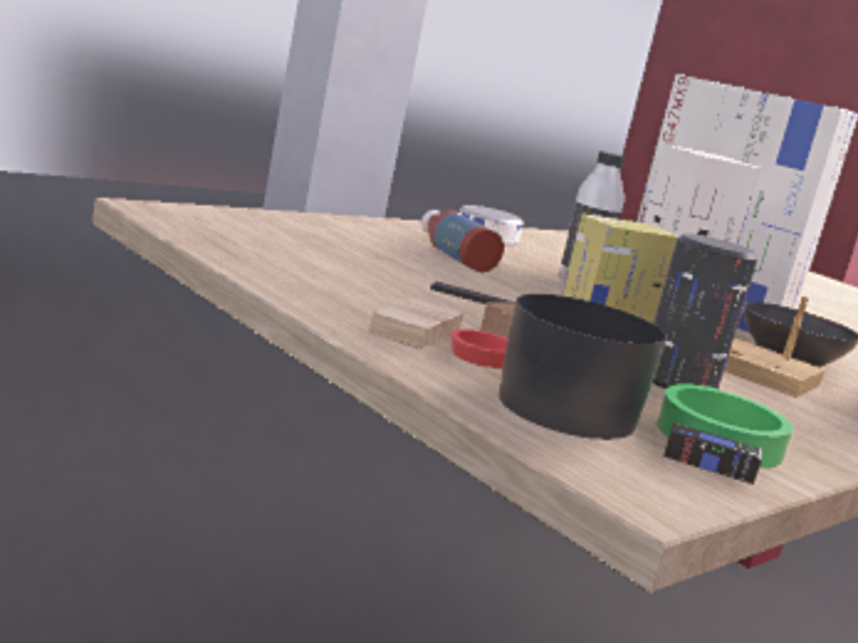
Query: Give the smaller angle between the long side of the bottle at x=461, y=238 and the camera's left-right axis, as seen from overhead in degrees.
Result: 63
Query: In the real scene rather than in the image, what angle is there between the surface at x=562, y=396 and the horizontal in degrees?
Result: 86
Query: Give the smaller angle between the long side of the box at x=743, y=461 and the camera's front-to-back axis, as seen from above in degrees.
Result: 74
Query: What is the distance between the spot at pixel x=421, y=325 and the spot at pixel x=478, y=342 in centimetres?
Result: 5.6
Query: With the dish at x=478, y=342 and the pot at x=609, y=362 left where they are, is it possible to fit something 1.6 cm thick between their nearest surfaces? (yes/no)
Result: Yes
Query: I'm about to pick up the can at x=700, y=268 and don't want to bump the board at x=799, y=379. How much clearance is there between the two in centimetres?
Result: 6.2
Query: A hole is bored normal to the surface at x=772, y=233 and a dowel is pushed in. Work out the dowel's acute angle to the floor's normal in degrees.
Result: 90
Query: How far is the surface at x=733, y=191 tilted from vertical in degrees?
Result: 0
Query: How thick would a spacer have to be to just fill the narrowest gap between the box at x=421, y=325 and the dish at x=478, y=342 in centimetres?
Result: 1.2
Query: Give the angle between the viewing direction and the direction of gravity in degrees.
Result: 75
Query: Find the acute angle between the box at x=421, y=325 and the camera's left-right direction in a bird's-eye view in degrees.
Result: 66
